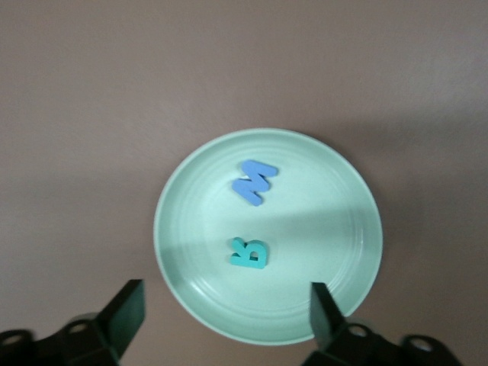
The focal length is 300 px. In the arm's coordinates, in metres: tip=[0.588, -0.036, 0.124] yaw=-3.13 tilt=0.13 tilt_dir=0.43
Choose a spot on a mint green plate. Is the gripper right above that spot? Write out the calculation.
Mint green plate: pixel (317, 223)
Spot straight below the gripper: (250, 234)
Gap right in the picture: about 0.062 m
Gap up in the picture: about 0.012 m
Picture right, in the arm's axes = (cos(yaw), sin(yaw)) = (cos(-3.13), sin(-3.13)) = (-1.000, -0.012)
Picture up, in the arm's axes = (-sin(yaw), cos(yaw)) = (0.012, -1.000)
Move = gap right * picture right + gap up * picture up = 0.062 * (-1.000, -0.012) + 0.012 * (0.012, -1.000) = (-0.062, -0.013) m
Goal = tip + move = (0.588, -0.036) + (-0.062, -0.013) = (0.526, -0.049) m
Length of the move = sqrt((-0.062)^2 + (-0.013)^2) = 0.063 m
Lined up (within 0.02 m)? 0.063 >= 0.02, so no
